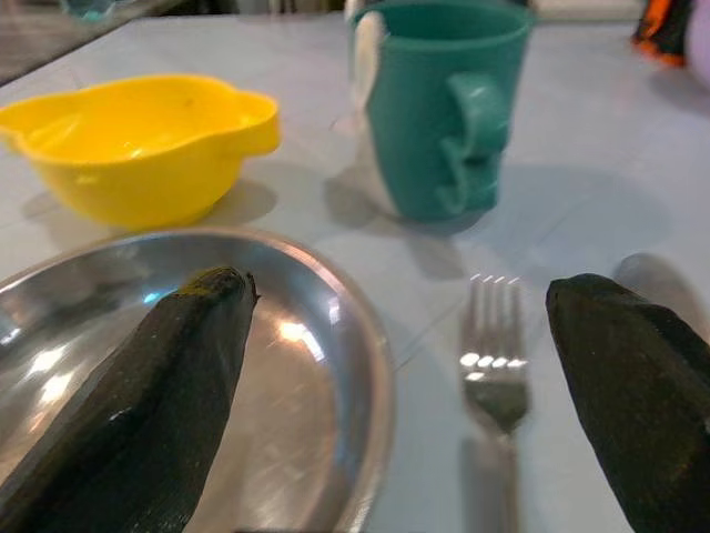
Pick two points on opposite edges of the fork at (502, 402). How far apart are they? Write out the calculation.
Physical size ≈ 2.0 cm
Endpoints: (468, 404), (527, 402)
Size in the image = √((527 − 468)² + (404 − 402)²) = 59 px
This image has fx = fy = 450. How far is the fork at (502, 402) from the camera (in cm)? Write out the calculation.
Distance = focal length × physical size ÷ size in the image = 450 × 2.0 ÷ 59 = 15.3 cm
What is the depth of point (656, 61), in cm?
42.5
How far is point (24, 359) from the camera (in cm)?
17.1
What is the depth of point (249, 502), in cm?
13.6
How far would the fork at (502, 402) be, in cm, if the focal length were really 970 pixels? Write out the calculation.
Distance = focal length × physical size ÷ size in the image = 970 × 2.0 ÷ 59 = 32.9 cm
